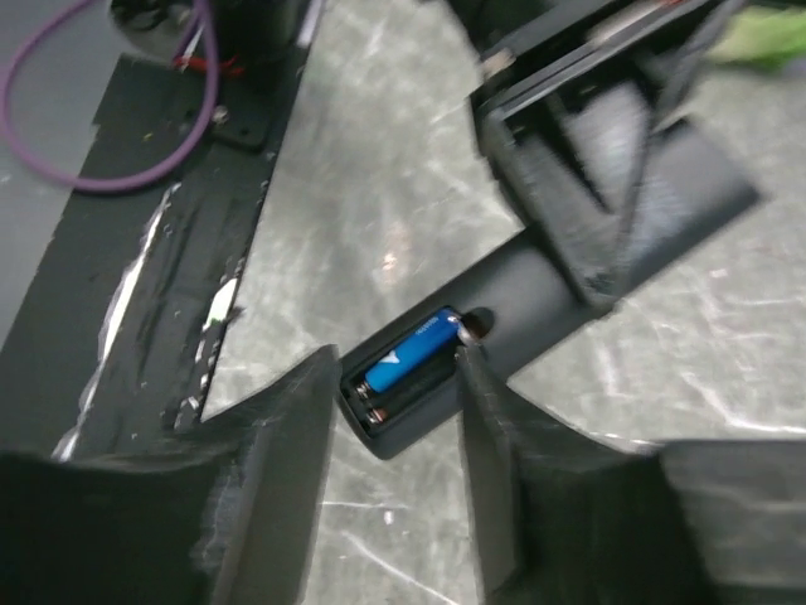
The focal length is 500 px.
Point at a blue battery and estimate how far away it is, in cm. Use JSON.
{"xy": [441, 328], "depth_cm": 18.9}
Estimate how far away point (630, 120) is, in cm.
18.9
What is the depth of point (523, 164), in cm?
18.3
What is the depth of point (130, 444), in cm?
30.1
